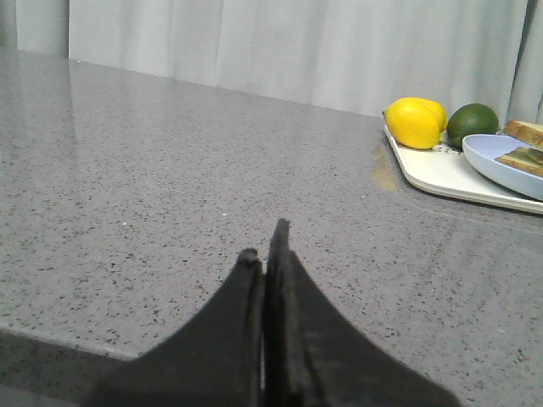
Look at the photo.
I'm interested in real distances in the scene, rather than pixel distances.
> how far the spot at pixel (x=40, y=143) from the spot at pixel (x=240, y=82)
431 mm
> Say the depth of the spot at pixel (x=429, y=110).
577 mm
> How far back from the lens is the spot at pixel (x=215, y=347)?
69 mm
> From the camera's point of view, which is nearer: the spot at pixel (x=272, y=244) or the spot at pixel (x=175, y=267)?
the spot at pixel (x=272, y=244)
